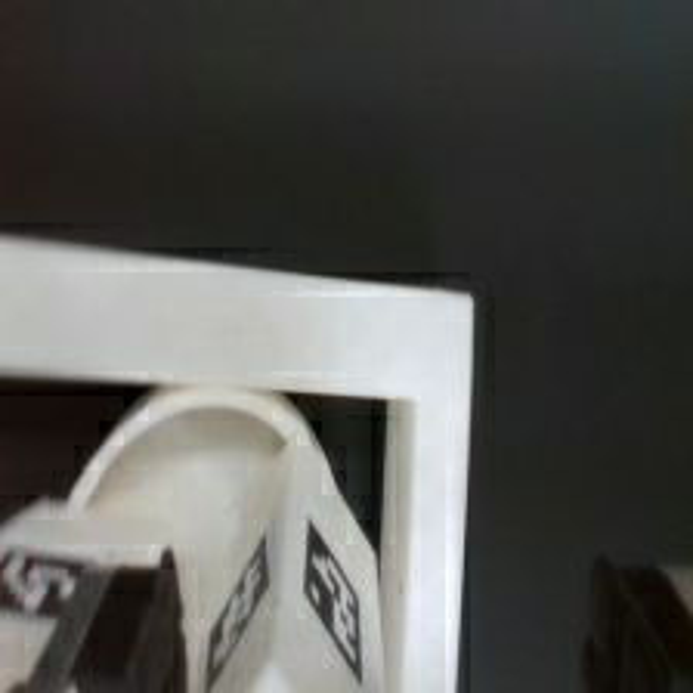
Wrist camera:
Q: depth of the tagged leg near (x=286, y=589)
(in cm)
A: About 10.3 centimeters.
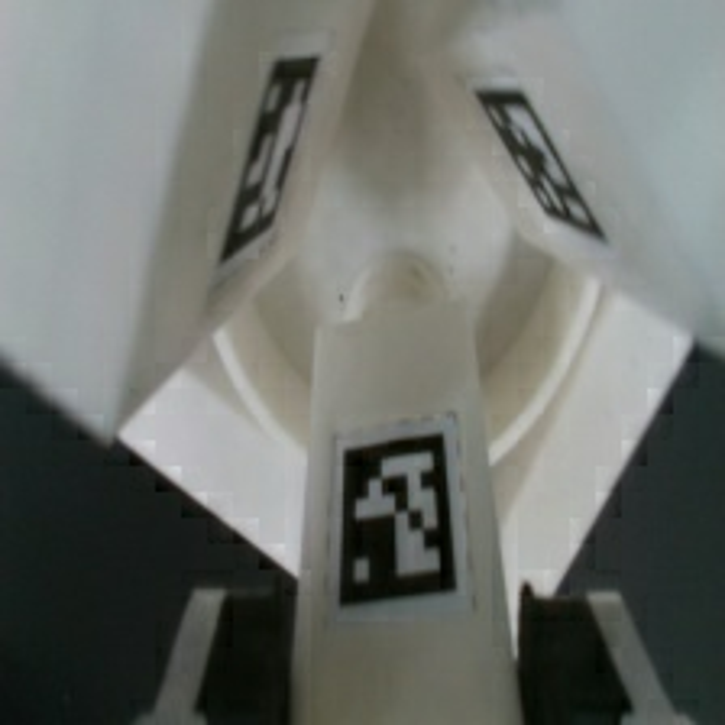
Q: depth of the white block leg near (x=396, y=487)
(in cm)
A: About 7.8 centimeters.
